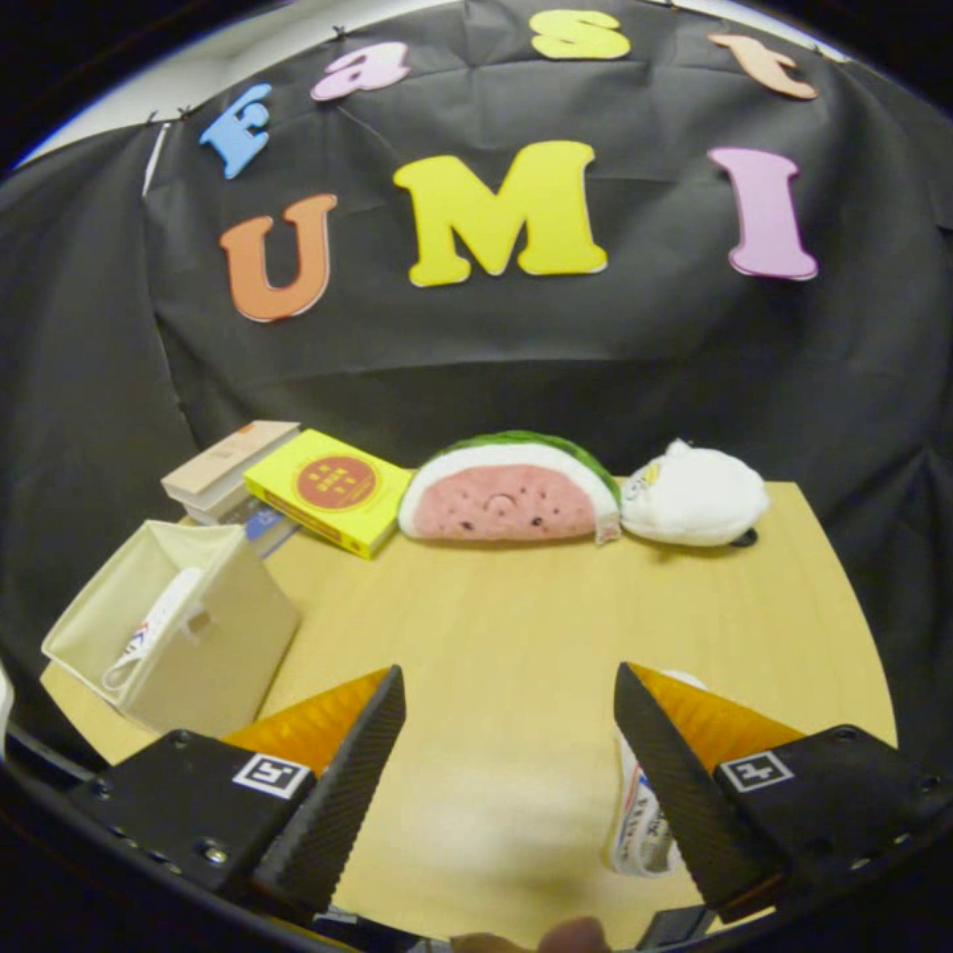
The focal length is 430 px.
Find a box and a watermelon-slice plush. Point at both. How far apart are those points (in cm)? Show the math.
Box: at (332, 487), depth ≈ 60.9 cm
Watermelon-slice plush: at (515, 485), depth ≈ 53.2 cm
Difference in the image plane ≈ 28.0 cm
Depth difference = 60.9 - 53.2 = 7.7 cm
Distance = sqrt(difference in the image plane^2 + depth difference^2) = sqrt(28.0^2 + 7.7^2) = 29.0 cm
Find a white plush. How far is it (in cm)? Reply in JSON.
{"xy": [698, 500], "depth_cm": 48.1}
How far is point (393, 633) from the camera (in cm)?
43.8
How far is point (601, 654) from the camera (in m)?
0.395
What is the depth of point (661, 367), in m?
0.696
